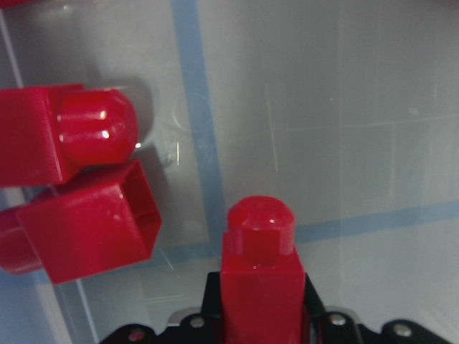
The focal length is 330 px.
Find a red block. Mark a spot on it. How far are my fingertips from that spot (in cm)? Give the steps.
Where the fingertips would meet: pixel (257, 292), depth ≈ 16.0 cm
Red block: pixel (59, 130), depth ≈ 10.6 cm
Forward = object depth - fingertip depth = 10.6 - 16.0 = -5.4 cm
Right of the fingertips ≈ -6.7 cm
Down from the fingertips ≈ -7.1 cm
Total distance = √(forward² + right² + down²) = √((-5.4)² + (-6.7)² + (-7.1)²) = 11.2 cm
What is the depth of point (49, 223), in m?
0.111
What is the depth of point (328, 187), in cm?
15.8
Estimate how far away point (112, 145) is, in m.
0.112
